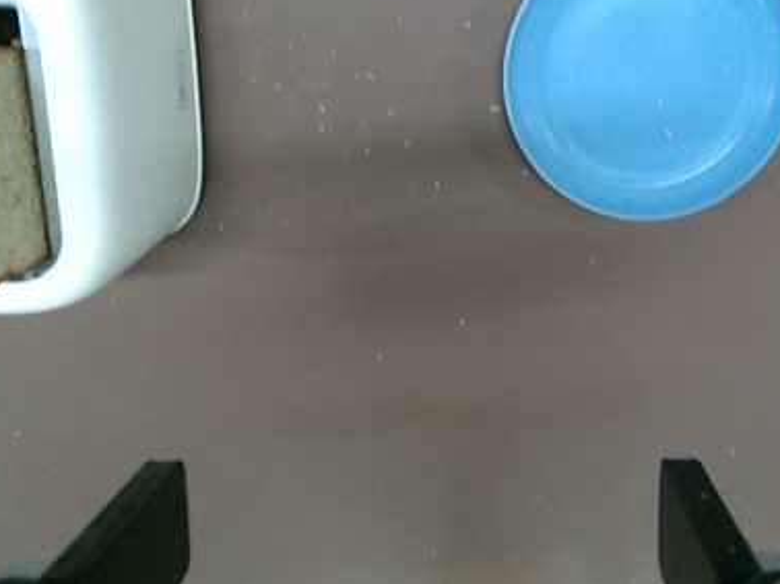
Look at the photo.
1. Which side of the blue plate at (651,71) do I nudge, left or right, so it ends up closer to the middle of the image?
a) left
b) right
b) right
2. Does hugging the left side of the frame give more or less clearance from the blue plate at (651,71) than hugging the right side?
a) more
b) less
a) more
